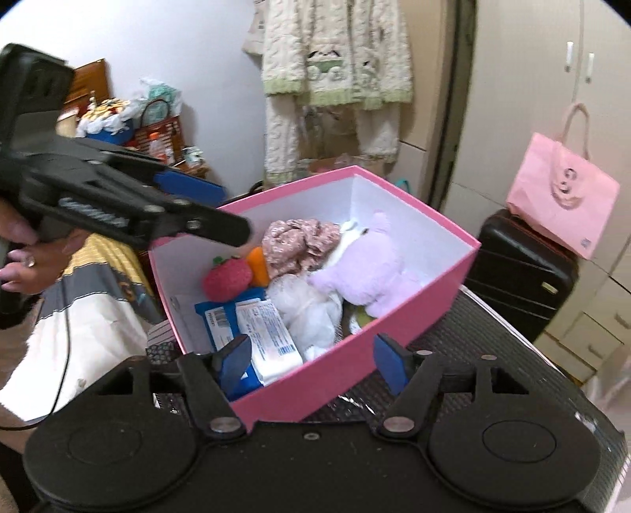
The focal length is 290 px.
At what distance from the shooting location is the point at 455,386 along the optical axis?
0.264 ft

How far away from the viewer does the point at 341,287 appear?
0.918ft

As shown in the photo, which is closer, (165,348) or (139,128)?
(165,348)

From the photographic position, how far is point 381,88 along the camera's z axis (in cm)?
88.2

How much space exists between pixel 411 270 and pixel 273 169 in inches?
30.17

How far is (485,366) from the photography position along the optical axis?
78 mm

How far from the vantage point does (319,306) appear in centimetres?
29.8

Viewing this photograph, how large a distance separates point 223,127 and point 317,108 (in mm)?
481

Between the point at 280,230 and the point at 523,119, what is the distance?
33.61 inches

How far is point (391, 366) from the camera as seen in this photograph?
0.344ft

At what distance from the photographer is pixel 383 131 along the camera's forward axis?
1083 mm

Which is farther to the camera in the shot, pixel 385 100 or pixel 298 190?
pixel 385 100

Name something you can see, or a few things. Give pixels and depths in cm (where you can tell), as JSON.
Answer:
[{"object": "black suitcase", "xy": [517, 268], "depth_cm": 68.7}, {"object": "lilac plush", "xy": [367, 272], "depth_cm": 27.2}, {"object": "orange toy", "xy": [258, 266], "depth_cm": 33.7}, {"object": "white gauzy cloth", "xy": [312, 312], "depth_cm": 29.7}, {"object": "red strawberry toy", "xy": [227, 278], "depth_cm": 31.3}, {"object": "pink box", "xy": [442, 272]}]

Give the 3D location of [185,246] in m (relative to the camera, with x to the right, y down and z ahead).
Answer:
(-0.136, -0.030, 0.299)

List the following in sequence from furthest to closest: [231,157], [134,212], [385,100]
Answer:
1. [231,157]
2. [385,100]
3. [134,212]

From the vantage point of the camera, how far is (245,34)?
3.367 ft

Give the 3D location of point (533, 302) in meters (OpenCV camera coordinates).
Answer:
(0.653, 0.084, 0.678)

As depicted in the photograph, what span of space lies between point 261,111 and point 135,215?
1507 mm
